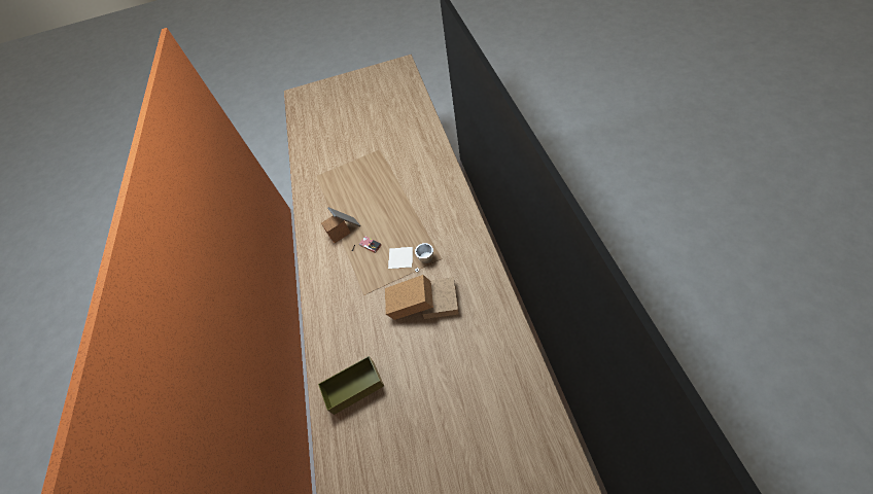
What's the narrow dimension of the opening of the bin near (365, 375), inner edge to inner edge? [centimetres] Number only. 6.7
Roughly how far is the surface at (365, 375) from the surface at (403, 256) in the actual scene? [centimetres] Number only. 35.3
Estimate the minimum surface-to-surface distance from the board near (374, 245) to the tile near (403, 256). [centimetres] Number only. 3.1
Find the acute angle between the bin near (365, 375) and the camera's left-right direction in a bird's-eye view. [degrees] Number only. 28
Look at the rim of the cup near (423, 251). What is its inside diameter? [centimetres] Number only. 4.6
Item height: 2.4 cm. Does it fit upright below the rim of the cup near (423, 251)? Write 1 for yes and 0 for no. 1
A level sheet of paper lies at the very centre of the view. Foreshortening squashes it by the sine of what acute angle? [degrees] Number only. 55
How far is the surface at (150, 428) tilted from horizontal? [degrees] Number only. 90
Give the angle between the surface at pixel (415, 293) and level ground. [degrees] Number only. 20
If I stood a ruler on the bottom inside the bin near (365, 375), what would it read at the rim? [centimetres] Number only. 4.4
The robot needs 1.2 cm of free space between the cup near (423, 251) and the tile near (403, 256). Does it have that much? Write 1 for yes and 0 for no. 1
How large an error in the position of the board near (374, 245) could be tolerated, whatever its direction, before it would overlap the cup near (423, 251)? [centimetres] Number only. 12.6
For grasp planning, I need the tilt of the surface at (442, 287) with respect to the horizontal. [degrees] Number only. 0
